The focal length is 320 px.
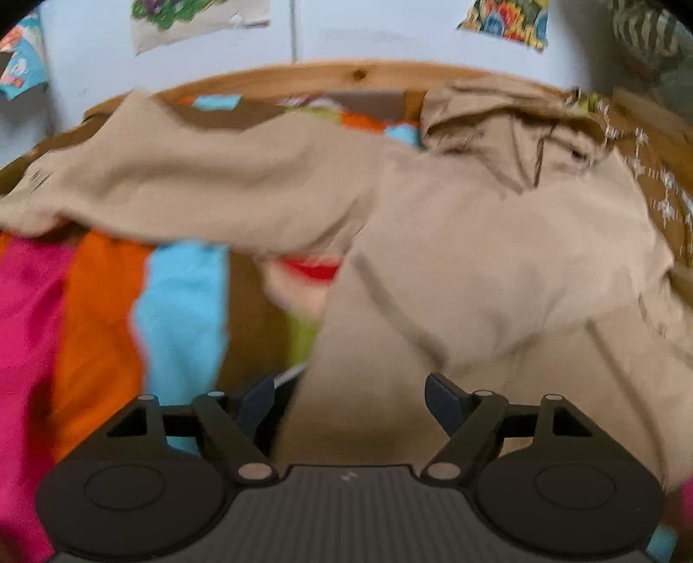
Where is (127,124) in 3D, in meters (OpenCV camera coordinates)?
(-0.214, -0.169, 0.220)

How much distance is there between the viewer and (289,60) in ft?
1.566

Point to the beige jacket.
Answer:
(476, 259)

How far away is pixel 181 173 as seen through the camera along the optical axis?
0.261 m

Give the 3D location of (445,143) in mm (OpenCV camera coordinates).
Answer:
(135, -226, 413)

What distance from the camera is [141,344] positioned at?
0.169 m

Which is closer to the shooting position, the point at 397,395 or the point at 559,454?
the point at 559,454

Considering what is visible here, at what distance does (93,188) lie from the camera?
0.204 metres

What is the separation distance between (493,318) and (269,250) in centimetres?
20.9

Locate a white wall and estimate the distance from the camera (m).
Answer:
(368, 39), 0.469 m

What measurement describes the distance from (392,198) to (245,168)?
172mm

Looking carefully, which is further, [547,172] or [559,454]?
[547,172]

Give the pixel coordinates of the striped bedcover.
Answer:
[103,312]

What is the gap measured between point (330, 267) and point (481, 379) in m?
0.172

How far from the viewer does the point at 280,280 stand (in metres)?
0.282

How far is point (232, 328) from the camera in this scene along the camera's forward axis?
22.5 centimetres

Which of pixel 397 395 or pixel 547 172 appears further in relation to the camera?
pixel 547 172

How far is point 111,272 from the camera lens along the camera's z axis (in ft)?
0.608

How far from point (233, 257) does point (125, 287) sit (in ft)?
0.334

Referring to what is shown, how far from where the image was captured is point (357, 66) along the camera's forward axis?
45.7 centimetres
